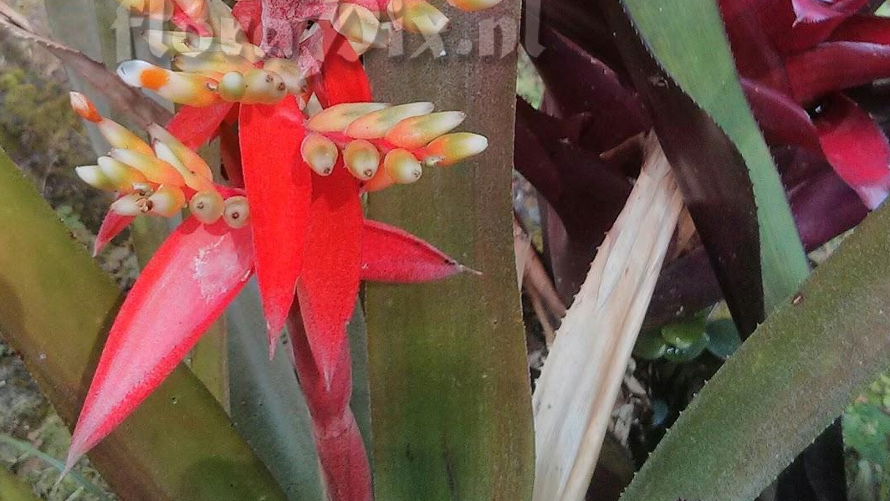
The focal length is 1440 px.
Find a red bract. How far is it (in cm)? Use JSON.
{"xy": [262, 247], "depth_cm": 38.5}
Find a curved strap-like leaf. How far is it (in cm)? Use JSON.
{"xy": [476, 312], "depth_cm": 53.7}
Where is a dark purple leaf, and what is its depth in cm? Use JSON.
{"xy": [608, 10], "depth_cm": 64.3}
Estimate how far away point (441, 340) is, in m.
0.54
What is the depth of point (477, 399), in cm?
54.9
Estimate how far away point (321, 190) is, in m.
0.41
